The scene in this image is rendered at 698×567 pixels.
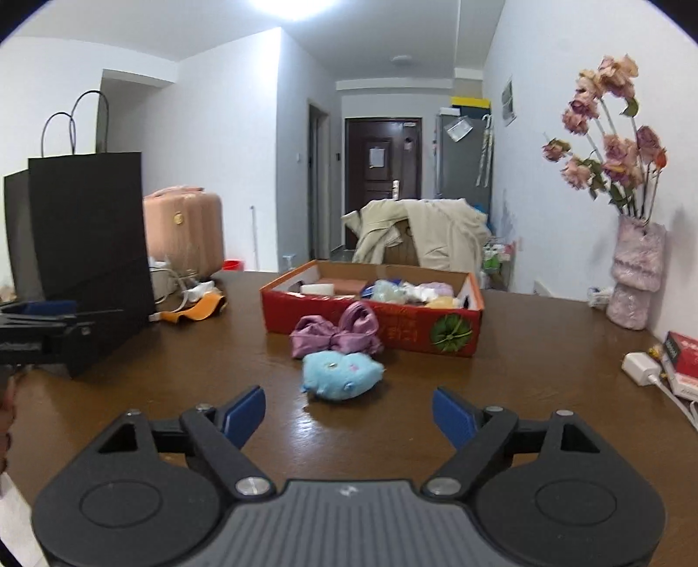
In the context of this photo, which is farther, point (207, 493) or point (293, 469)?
point (293, 469)

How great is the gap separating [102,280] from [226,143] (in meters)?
2.900

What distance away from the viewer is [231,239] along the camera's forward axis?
3032 millimetres

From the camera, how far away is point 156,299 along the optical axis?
0.646m

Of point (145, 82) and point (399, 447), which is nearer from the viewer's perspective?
point (399, 447)

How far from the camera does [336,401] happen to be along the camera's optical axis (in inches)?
13.37

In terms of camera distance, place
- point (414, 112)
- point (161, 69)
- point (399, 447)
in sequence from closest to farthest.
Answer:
point (399, 447) → point (161, 69) → point (414, 112)

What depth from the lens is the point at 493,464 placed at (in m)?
0.067

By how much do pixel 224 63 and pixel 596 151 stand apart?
3.310m

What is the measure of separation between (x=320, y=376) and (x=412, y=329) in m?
0.159

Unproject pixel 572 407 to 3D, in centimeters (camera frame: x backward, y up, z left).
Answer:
(-30.7, -11.0, -26.2)

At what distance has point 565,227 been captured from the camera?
1.069 m

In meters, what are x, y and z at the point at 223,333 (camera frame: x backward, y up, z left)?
(-0.497, -0.030, 0.207)

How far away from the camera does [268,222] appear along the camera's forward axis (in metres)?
2.888

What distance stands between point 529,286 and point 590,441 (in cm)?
173.2

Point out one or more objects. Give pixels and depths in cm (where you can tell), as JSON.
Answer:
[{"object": "bow", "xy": [335, 333], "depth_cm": 43.0}, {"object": "light blue plush toy", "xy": [342, 375], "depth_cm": 32.8}, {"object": "red packet", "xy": [682, 351]}, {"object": "white charger", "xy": [641, 369]}]

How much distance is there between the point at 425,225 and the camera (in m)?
1.203

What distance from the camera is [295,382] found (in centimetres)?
37.5
